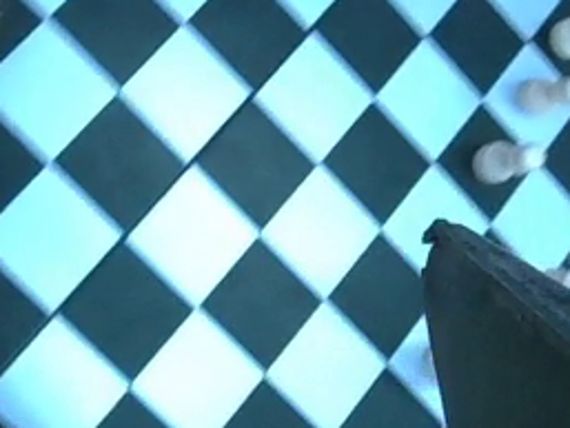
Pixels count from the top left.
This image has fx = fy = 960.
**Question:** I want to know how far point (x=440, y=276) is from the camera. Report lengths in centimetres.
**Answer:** Approximately 14.7 cm.

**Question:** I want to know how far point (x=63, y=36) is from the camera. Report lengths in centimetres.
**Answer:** Approximately 32.2 cm.

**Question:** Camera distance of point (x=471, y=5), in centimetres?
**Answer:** Approximately 39.6 cm.

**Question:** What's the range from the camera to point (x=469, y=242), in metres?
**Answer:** Approximately 0.136 m.

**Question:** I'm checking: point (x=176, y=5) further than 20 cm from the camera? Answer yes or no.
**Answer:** Yes.

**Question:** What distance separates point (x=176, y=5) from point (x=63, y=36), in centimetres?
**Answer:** Approximately 4.4 cm.

